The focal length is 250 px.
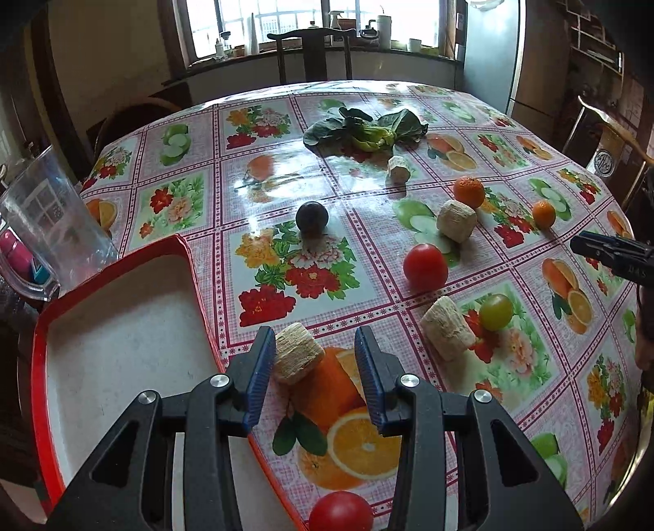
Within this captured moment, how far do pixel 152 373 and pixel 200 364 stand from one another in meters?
0.042

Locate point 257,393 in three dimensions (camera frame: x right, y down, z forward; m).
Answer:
(-0.020, 0.045, 0.081)

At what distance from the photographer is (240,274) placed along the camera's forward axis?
0.634 ft

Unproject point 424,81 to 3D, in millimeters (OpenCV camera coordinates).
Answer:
(724, -1232, 1210)

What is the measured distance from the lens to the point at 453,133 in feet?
1.034

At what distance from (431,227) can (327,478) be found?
0.703 ft

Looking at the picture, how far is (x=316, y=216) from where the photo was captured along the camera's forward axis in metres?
0.199

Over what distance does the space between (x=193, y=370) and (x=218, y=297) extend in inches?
2.33

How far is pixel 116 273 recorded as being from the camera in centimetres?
17.7

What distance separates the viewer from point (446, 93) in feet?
1.318

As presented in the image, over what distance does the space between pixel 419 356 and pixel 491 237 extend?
0.150m

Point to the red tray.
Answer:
(41, 388)

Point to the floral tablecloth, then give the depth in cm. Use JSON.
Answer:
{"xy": [368, 196], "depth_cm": 24.1}

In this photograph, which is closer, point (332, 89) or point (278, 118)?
point (278, 118)

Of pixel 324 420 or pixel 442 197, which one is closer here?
pixel 324 420

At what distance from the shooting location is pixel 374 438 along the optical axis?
117 millimetres

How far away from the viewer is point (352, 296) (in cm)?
17.5

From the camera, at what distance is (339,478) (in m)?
0.103

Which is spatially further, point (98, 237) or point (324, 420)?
point (98, 237)
